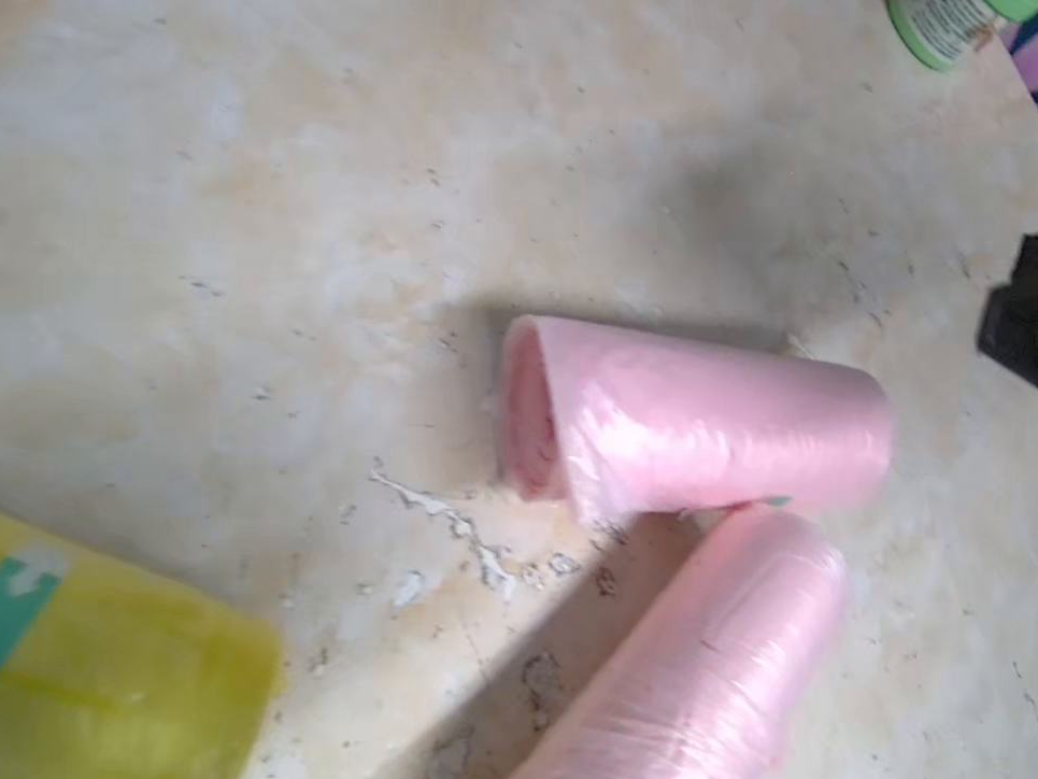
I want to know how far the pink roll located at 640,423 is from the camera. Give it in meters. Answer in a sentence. The estimated depth of the pink roll located at 640,423 from the camera is 0.204 m.
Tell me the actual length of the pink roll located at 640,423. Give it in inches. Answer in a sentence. The overall length of the pink roll located at 640,423 works out to 5.3 in.
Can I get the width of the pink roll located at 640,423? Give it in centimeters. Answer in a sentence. To grasp the pink roll located at 640,423, the gripper must open about 4.9 cm.
